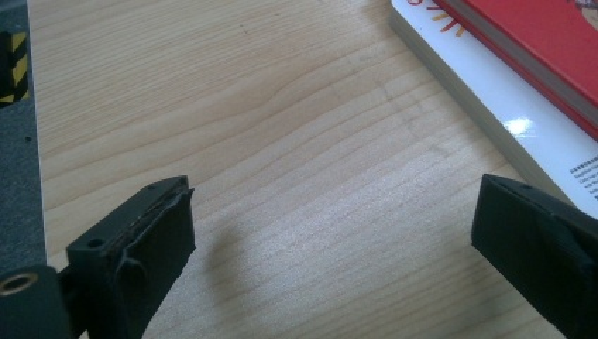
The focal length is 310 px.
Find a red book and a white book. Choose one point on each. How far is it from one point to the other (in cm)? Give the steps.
Red book: at (539, 33), depth ≈ 10.9 cm
White book: at (546, 147), depth ≈ 10.3 cm
Difference across the image ≈ 4.2 cm
Depth difference = 10.9 - 10.3 = 0.6 cm
Distance = √(difference across the image² + depth difference²) = √(4.2² + 0.6²) = 4.2 cm
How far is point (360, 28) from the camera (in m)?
0.15
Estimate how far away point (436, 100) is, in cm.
12.7
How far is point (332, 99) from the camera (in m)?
0.13
